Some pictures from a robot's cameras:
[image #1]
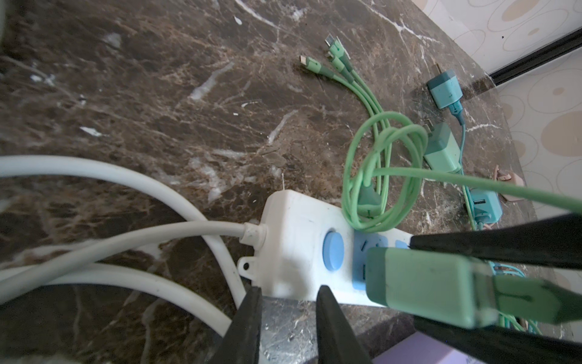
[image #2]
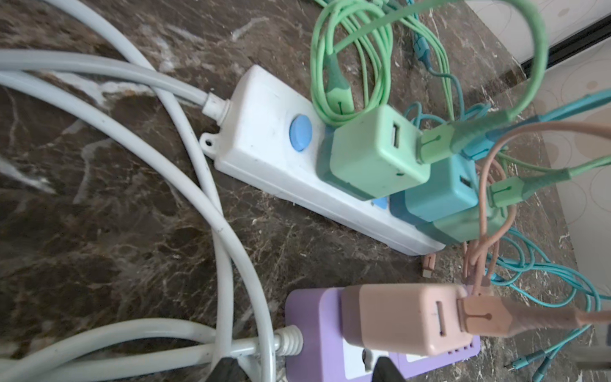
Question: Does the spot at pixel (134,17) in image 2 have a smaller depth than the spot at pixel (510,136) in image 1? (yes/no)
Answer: Yes

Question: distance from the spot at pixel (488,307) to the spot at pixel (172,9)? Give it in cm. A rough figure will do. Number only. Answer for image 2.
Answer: 21

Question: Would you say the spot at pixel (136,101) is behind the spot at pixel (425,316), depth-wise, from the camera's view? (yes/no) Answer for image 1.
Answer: Yes

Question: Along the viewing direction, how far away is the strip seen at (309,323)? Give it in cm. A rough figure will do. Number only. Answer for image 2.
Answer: 14

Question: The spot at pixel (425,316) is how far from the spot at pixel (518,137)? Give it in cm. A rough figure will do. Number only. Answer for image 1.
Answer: 80

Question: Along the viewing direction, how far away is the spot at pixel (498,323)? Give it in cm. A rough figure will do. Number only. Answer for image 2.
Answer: 11

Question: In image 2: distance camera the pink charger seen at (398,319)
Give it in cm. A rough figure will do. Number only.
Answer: 11

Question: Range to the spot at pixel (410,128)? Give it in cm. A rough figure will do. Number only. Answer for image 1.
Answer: 10

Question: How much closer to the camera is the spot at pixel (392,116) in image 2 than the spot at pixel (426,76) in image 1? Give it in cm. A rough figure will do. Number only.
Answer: 19

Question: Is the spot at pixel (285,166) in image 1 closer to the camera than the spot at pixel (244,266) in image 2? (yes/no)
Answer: No

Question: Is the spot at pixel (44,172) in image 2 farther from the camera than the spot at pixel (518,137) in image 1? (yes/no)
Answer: No

